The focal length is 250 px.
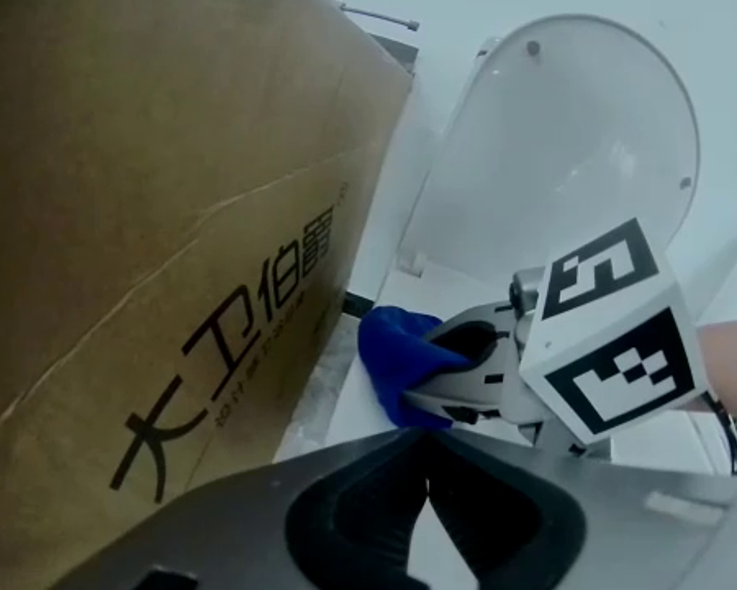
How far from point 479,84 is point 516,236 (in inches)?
7.58

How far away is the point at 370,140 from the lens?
1.153 feet

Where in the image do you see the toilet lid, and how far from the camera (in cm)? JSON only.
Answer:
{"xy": [580, 153], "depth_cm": 20.4}

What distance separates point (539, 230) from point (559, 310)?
0.834 ft

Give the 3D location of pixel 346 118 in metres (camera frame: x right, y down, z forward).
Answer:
(-0.030, -0.189, 0.240)

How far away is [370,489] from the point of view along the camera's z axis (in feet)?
0.219

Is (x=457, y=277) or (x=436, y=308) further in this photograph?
(x=457, y=277)

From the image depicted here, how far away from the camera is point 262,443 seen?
1.169 feet

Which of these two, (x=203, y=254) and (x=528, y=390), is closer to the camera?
(x=528, y=390)

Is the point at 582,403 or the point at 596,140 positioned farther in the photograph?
the point at 596,140

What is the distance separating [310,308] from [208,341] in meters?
0.238

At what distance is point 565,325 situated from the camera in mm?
75

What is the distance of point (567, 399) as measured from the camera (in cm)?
7.5

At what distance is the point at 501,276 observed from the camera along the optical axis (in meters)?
0.326

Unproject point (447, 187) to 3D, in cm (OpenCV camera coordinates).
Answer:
(9.3, -13.3, 27.8)

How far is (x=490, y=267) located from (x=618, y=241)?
0.839 feet

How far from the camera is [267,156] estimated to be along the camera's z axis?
15.7cm

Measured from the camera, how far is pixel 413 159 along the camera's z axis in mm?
488
